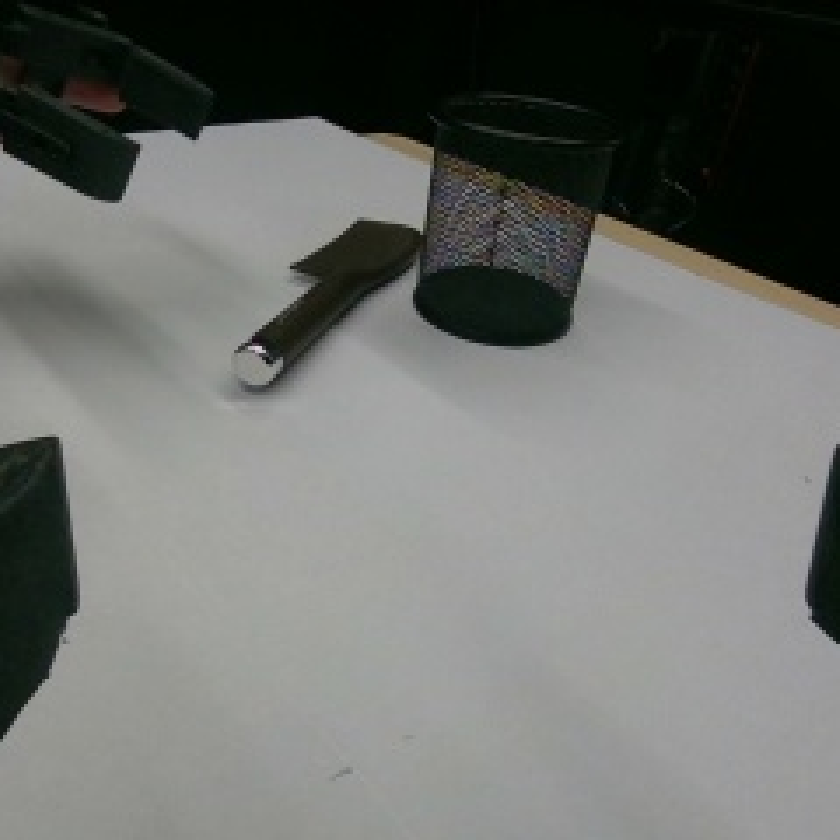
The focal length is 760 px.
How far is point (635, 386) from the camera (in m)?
0.35
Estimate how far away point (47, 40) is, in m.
0.30
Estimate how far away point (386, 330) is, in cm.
37.1
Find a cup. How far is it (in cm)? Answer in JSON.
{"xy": [523, 148], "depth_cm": 31.9}
